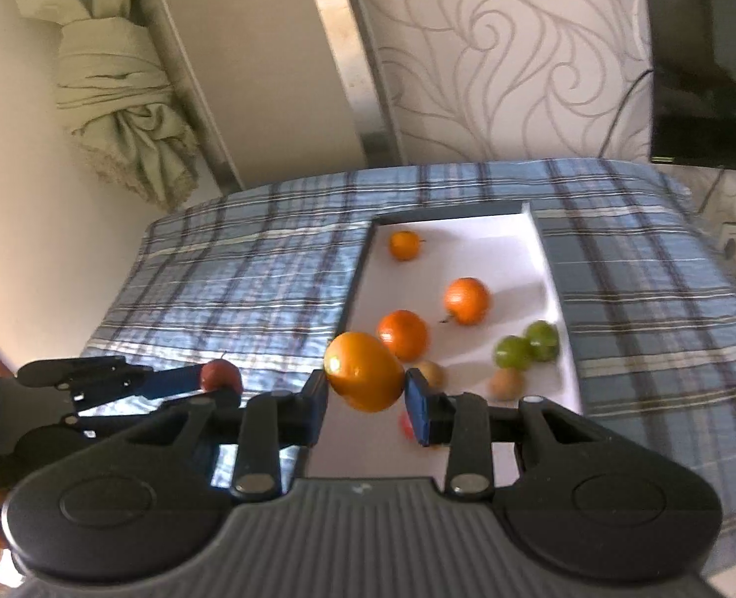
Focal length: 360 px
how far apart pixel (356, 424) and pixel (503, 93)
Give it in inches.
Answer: approx 22.6 in
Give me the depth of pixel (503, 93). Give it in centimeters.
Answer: It's 53.0 cm away.
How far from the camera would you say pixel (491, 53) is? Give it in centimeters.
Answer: The camera is 48.3 cm from pixel (491, 53).
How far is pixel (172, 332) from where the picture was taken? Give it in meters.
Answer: 0.418 m or so.
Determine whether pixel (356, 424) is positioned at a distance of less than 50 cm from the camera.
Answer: Yes.
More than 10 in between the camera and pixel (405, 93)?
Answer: Yes.
